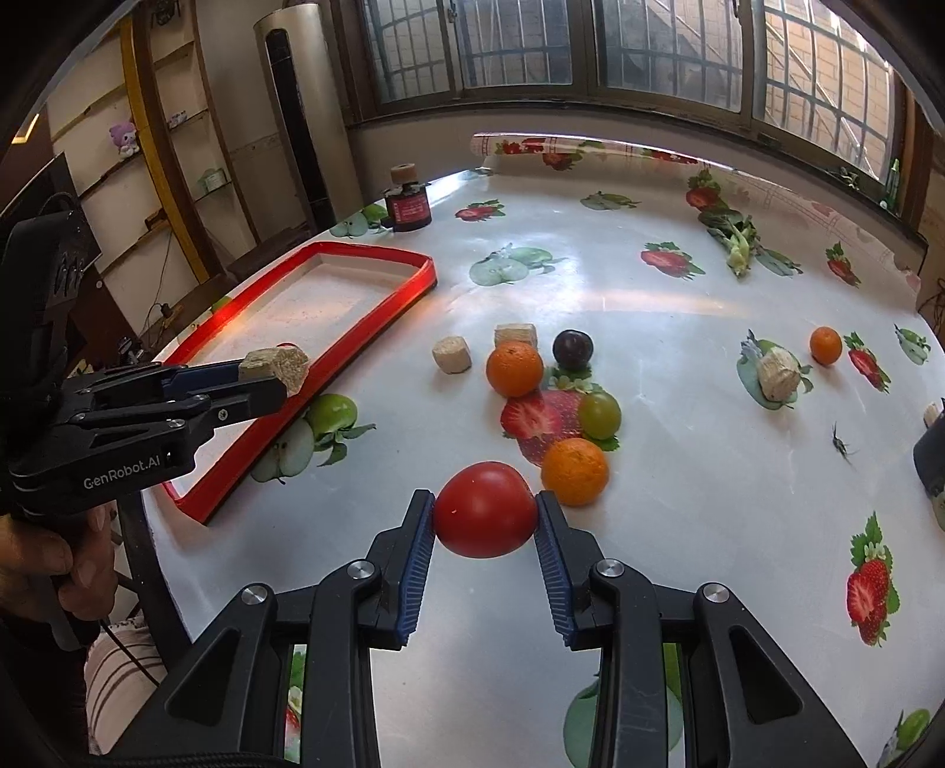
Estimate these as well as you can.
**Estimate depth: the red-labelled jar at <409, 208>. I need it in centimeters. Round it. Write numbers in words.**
forty-two centimetres

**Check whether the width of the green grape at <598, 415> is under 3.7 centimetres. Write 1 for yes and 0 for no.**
1

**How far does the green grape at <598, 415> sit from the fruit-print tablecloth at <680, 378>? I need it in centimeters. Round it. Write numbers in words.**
nine centimetres

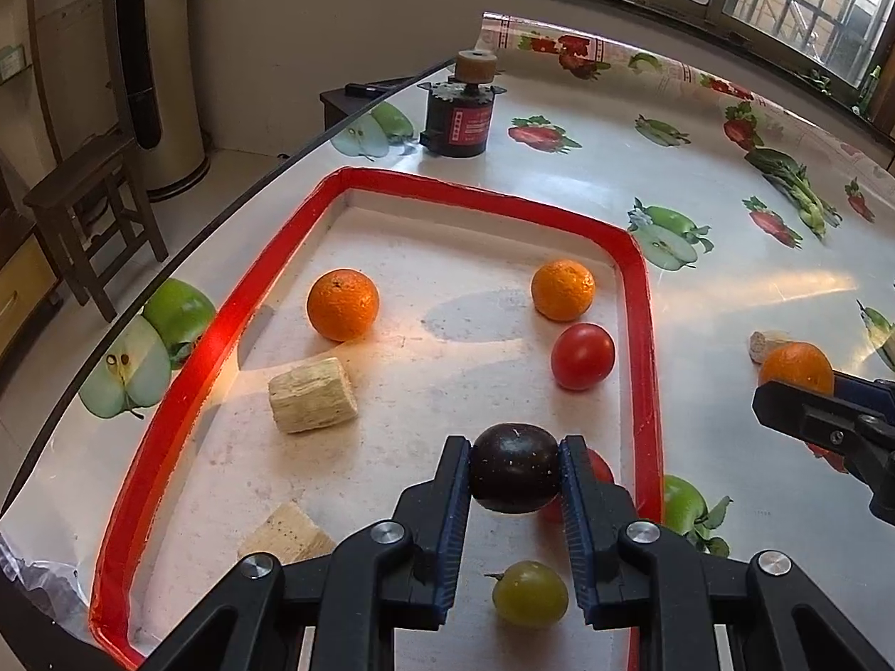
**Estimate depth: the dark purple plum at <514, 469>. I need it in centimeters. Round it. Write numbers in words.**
eleven centimetres

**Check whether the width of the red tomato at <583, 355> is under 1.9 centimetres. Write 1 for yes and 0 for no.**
0

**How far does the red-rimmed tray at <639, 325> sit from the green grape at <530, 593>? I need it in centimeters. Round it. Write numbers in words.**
fifteen centimetres

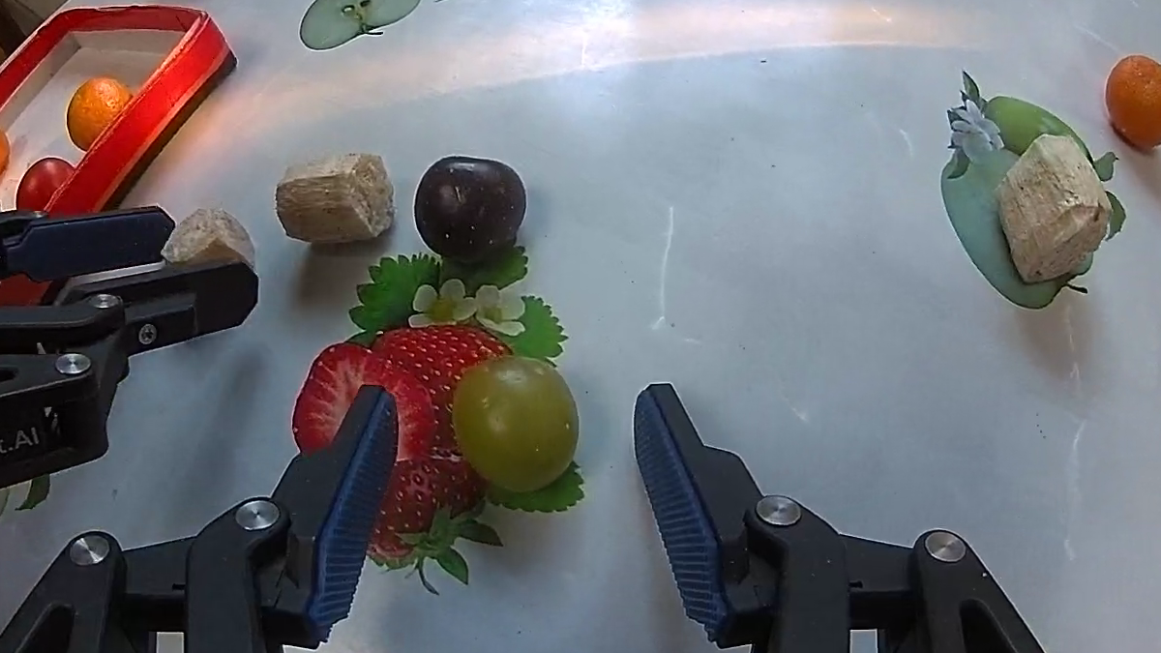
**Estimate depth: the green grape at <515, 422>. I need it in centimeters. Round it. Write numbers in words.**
eleven centimetres

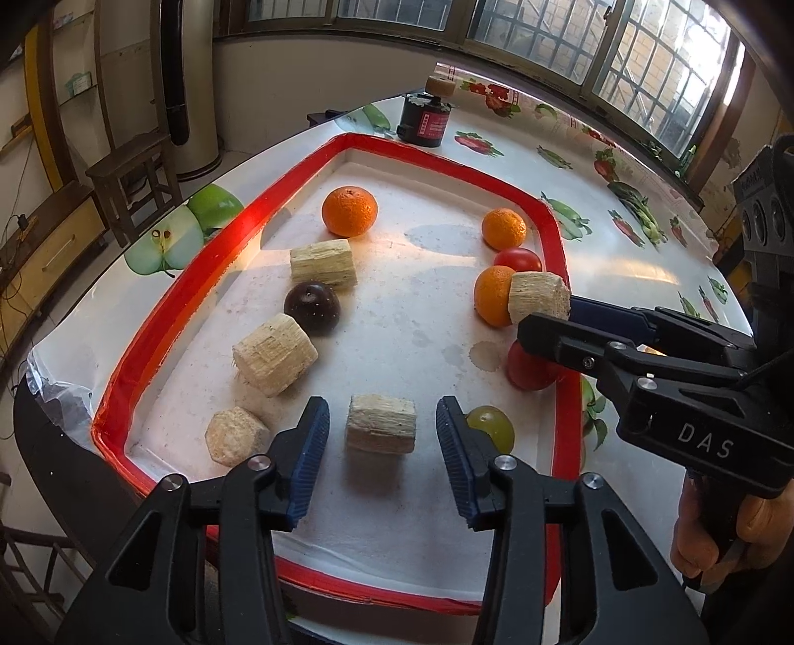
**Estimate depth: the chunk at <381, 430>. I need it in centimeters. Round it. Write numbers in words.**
eleven centimetres

